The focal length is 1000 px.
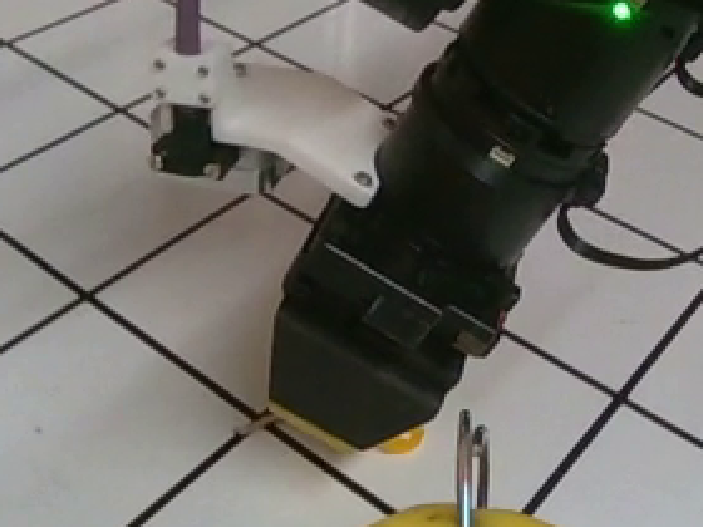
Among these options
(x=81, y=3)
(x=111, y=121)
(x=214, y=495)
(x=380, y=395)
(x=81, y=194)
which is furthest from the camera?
(x=81, y=3)

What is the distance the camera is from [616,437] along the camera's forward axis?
0.377 m

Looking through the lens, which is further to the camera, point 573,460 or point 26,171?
point 26,171

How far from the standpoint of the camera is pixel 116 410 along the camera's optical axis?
1.259 ft

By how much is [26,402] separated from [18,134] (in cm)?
18.0

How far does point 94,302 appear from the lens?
0.426 metres

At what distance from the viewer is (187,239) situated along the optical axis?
45.6 cm

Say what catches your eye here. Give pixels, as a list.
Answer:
- keyring (468, 475)

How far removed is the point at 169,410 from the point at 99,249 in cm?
10.0

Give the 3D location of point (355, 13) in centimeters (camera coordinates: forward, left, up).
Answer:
(62.4, -0.3, 15.9)

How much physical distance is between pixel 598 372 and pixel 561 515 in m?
0.072

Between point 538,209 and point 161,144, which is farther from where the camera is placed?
point 161,144

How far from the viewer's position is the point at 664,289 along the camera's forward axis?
440 millimetres

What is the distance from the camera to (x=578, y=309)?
429mm

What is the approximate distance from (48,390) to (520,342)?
18.7 centimetres

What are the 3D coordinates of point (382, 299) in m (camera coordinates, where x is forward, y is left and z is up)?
(0.286, -0.010, -0.010)

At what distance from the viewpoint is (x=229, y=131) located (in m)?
0.300

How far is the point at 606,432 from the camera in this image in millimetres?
379
